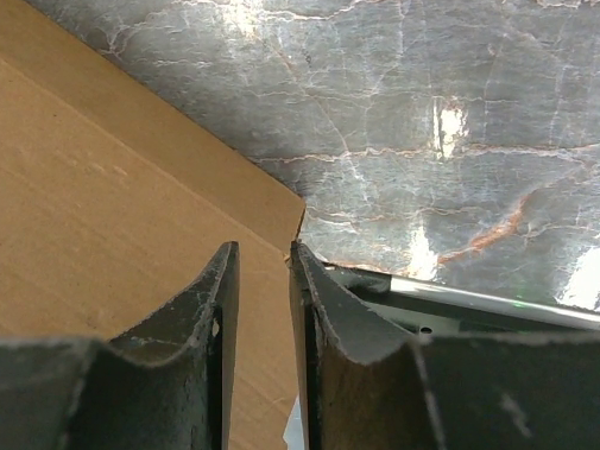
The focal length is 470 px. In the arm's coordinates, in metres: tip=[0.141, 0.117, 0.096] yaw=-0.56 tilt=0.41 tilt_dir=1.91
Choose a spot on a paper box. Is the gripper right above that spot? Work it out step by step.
Paper box: at (35, 171)
Where the gripper would land: (322, 130)
Offset right in the picture ≈ -0.098 m
Offset up in the picture ≈ 0.005 m, after correcting for the viewing angle (in raw pixels, the point is below the landing spot)
Picture right, in the arm's axes = (cos(yaw), sin(yaw)) = (cos(-0.56), sin(-0.56)) = (0.847, -0.531)
Picture up, in the arm's axes = (-sin(yaw), cos(yaw)) = (0.531, 0.847)
Move = offset right × picture right + offset up × picture up = -0.098 × (0.847, -0.531) + 0.005 × (0.531, 0.847) = (-0.080, 0.056) m
New position = tip + move = (0.141, 0.117) + (-0.080, 0.056) = (0.061, 0.173) m
Length of the move = √((-0.080)² + 0.056²) = 0.098 m
Lined up (within 0.02 m)? 0.098 ≥ 0.02, so no
